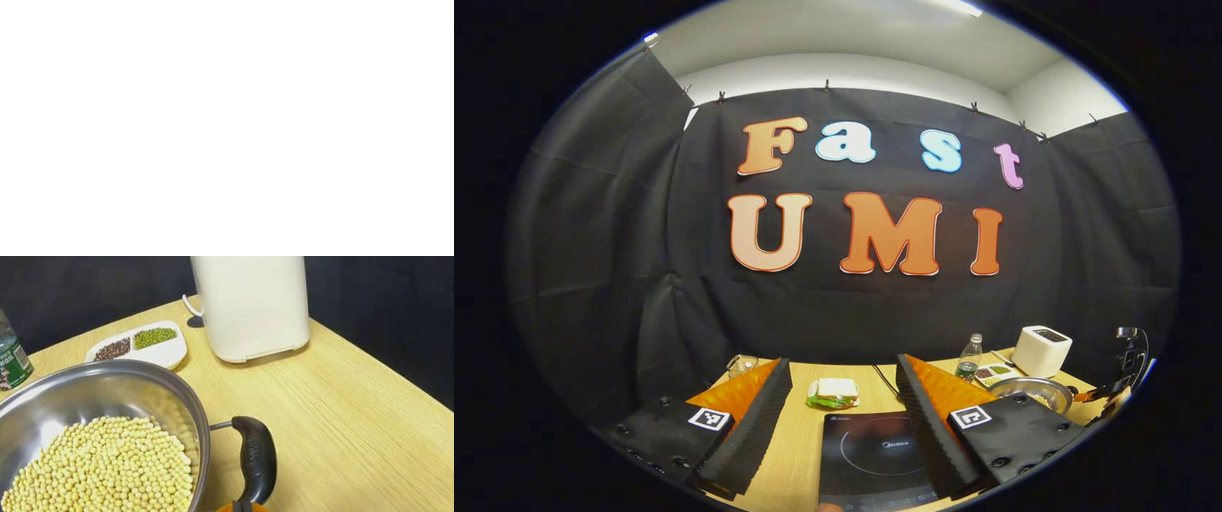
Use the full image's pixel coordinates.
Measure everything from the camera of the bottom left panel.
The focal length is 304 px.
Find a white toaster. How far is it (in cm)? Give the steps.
Pixel: (249, 291)
Endpoints: (199, 298), (306, 284)
Size in the image = √((306 - 199)² + (298 - 284)²) = 108 px
Physical size ≈ 11.7 cm
Depth = focal length · physical size / size in the image = 304 · 11.7 / 108 = 32.9 cm
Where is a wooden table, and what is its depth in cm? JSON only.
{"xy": [388, 453], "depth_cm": 21.3}
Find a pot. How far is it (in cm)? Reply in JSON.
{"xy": [9, 443], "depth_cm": 23.2}
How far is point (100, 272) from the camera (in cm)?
59.5
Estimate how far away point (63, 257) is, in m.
0.540
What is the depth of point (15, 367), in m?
0.313
